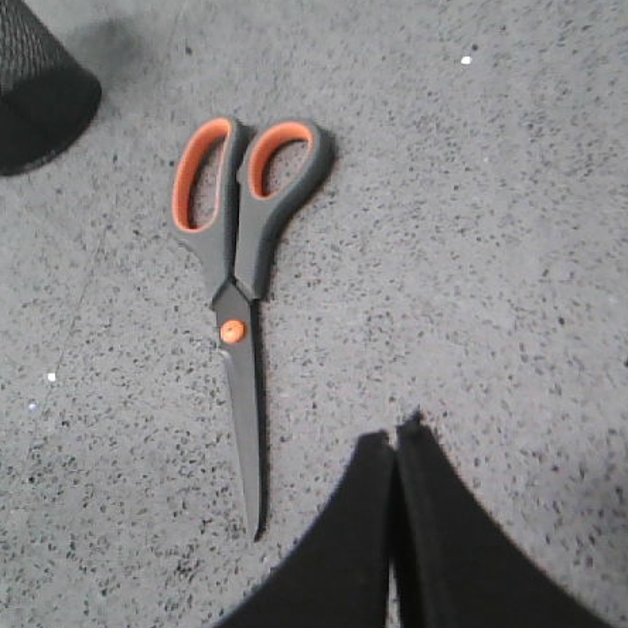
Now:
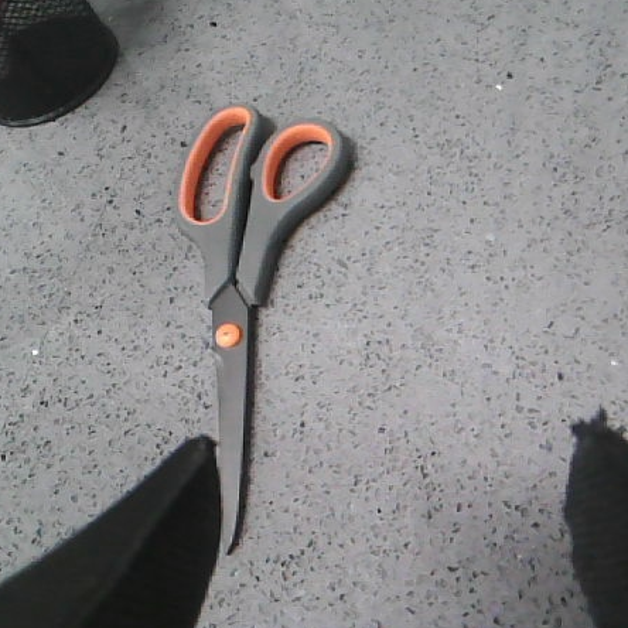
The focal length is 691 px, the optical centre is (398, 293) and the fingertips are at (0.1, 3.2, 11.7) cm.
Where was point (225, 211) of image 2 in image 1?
[217, 215]
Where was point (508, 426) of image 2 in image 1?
[516, 376]
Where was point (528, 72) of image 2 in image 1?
[492, 42]
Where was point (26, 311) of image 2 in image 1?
[40, 340]
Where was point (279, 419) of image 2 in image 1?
[291, 404]
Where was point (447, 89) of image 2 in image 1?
[417, 71]
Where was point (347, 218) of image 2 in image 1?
[335, 205]
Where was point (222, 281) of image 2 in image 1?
[221, 281]
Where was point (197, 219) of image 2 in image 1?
[191, 228]
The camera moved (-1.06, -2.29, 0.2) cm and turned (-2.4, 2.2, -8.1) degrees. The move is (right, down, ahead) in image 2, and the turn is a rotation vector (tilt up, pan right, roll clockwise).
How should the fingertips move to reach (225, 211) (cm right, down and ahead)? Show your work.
In image 1: (217, 215)
Lens distortion: small
Without the rotation = (217, 215) rotated by (2.4, -2.2, 8.1) degrees = (202, 158)
Disparity in y = 158 − 211 = -53 px
Pixels from centre = 158 − 293 = -135 px
Depth = (focal length × move down − pixels from centre × move ahead) / disparity = (691 × (-2.29) − (-135) × 0.2) / (-53) = (-1582.39 − (-27)) / (-53) = -1555.39 / (-53) = 29.3 cm
Right of the camera = (x − centre x) × depth / focal length = (225 − 398) × 29.3 / 691 = -7.3 cm
Down from the camera = (y − centre y) × depth / focal length = (211 − 293) × 29.3 / 691 = -3.5 cm
From the fingertips = (right, down, depth) − fingertips = (-7.3, -3.5, 29.3) − (0.1, 3.2, 11.7) = (-7.4, -6.7, 17.6) cm
Between the fingers? no
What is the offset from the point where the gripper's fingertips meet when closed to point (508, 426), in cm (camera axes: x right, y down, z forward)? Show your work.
In image 1: (516, 376)
Lens distortion: small
Without the rotation = (516, 376) rotated by (2.4, -2.2, 8.1) degrees = (478, 360)
Disparity in y = 360 − 426 = -66 px
Pixels from centre = 360 − 293 = 67 px
Depth = (focal length × move down − pixels from centre × move ahead) / disparity = (691 × (-2.29) − 67 × 0.2) / (-66) = (-1582.39 − 13.4) / (-66) = -1595.79 / (-66) = 24.2 cm
Right of the camera = (x − centre x) × depth / focal length = (508 − 398) × 24.2 / 691 = 3.9 cm
Down from the camera = (y − centre y) × depth / focal length = (426 − 293) × 24.2 / 691 = 4.7 cm
From the fingertips = (right, down, depth) − fingertips = (3.9, 4.7, 24.2) − (0.1, 3.2, 11.7) = (3.8, 1.5, 12.5) cm
Between the fingers? no
